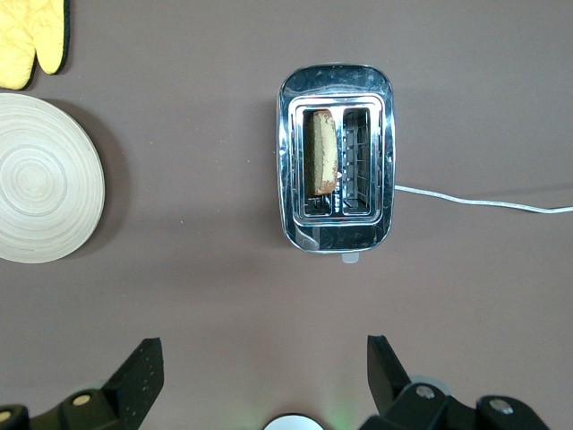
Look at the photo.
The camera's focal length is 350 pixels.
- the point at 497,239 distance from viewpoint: 25.5 in
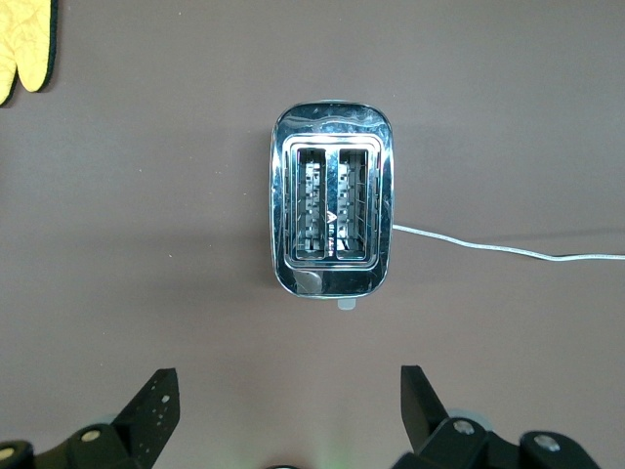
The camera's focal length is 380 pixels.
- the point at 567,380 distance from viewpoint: 27.8 in
